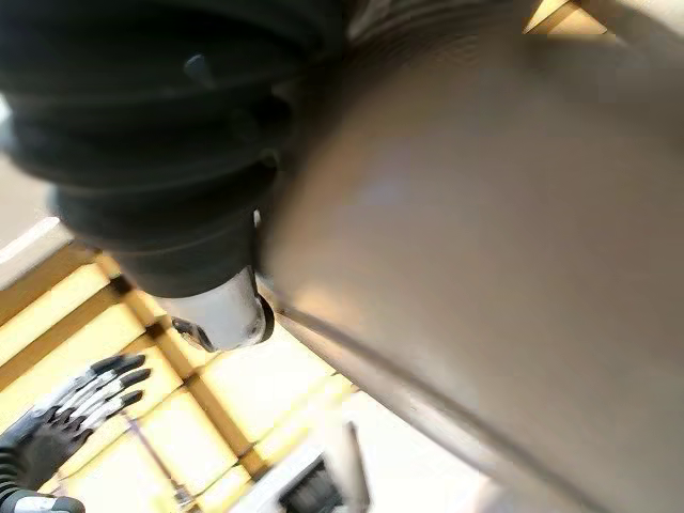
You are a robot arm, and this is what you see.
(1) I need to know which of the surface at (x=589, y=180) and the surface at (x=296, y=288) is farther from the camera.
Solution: the surface at (x=296, y=288)
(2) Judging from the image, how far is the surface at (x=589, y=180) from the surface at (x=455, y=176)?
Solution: about 2.5 centimetres
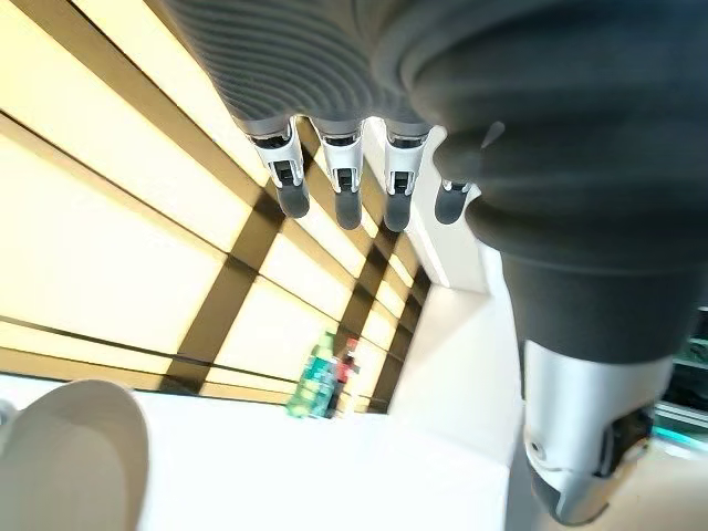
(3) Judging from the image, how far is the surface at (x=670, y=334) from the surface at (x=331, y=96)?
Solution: about 10.4 centimetres
